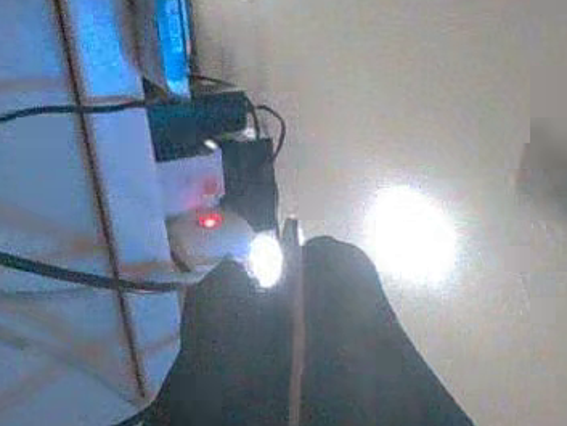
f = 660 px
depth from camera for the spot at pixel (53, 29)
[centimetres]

35.1 centimetres

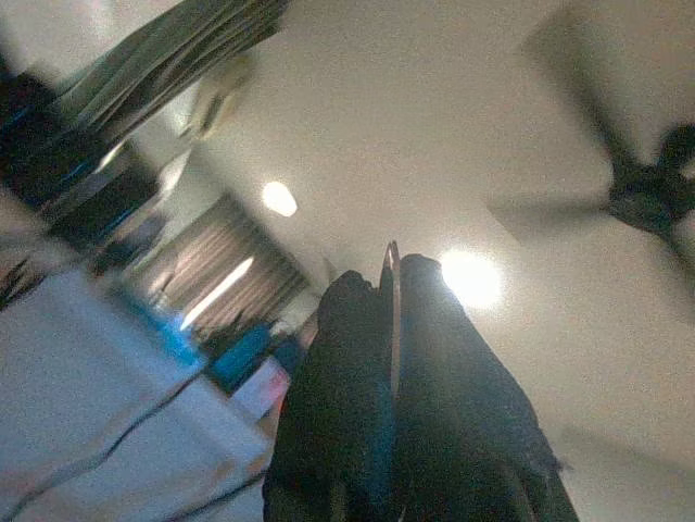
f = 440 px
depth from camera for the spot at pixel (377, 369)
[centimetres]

6.6 centimetres

